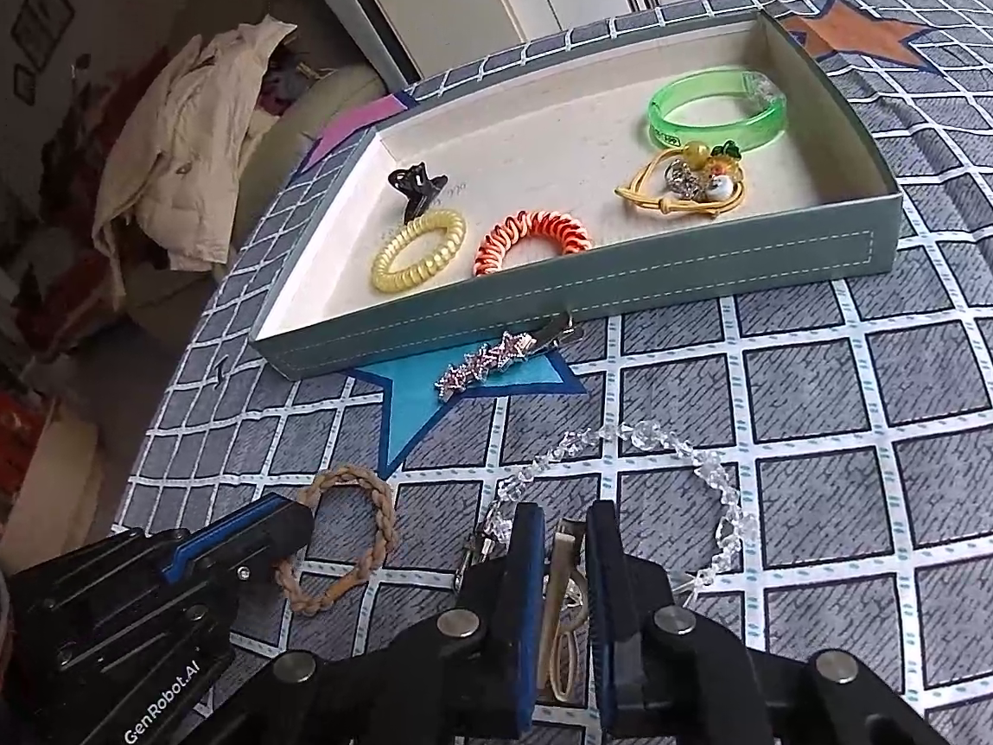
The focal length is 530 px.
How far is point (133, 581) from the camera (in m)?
0.132
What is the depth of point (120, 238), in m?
0.956
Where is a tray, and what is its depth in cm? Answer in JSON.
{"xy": [552, 136], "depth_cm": 29.5}
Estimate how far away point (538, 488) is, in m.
0.172
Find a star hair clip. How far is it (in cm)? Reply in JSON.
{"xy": [499, 355], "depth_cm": 20.1}
